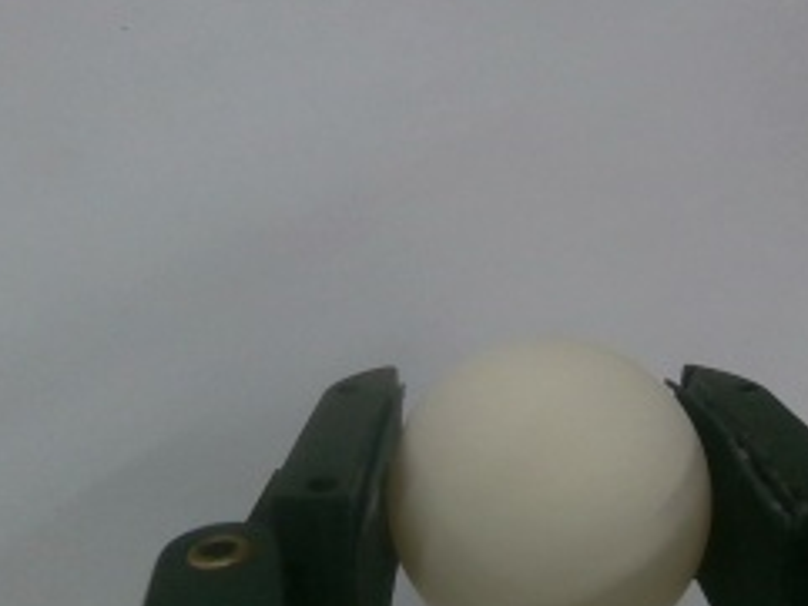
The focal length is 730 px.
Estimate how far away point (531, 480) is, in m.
0.070
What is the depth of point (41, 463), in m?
0.141
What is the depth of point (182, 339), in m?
0.161
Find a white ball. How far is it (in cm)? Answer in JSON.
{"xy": [551, 483], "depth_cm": 6.9}
